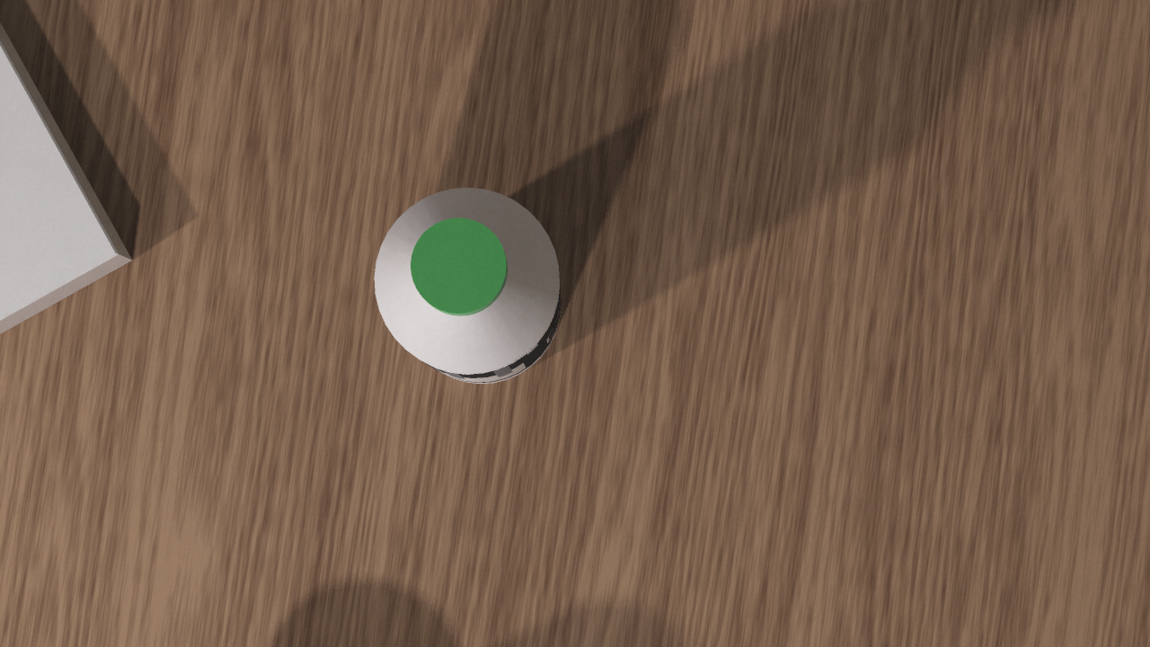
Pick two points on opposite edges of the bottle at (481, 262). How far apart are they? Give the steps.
Actual span ~ 6.2 cm
Edges: (430, 365), (512, 201)
Span in the image = sqrt((512 - 430)**2 + (365 - 201)**2) = 183 px
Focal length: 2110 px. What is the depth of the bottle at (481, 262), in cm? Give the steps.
Distance = focal length * actual span / span in the image = 2110 * 6.2 / 183 = 71.5 cm
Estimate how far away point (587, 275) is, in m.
0.84
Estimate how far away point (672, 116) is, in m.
0.85
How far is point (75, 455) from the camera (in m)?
0.84
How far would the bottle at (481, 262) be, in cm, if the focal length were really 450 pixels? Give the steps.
Distance = focal length * actual span / span in the image = 450 * 6.2 / 183 = 15.2 cm
